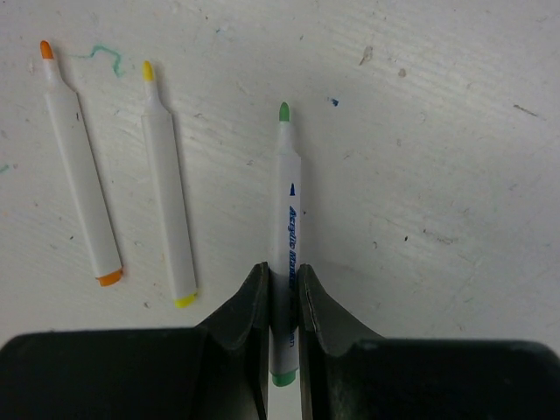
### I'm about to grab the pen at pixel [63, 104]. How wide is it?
About 0.012 m, judging by the image.

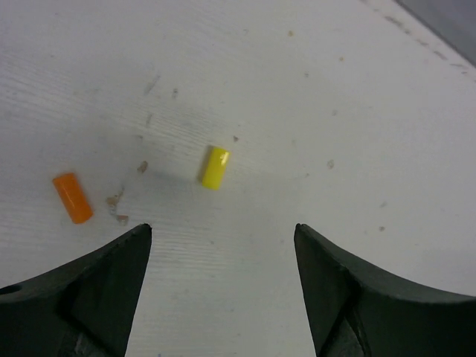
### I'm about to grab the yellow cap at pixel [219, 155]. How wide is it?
About 0.013 m, judging by the image.

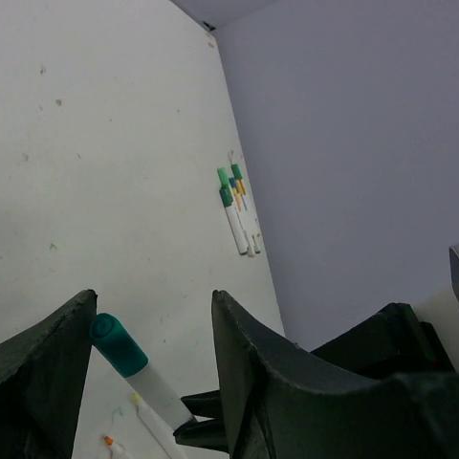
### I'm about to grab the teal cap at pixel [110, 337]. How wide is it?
About 0.012 m, judging by the image.

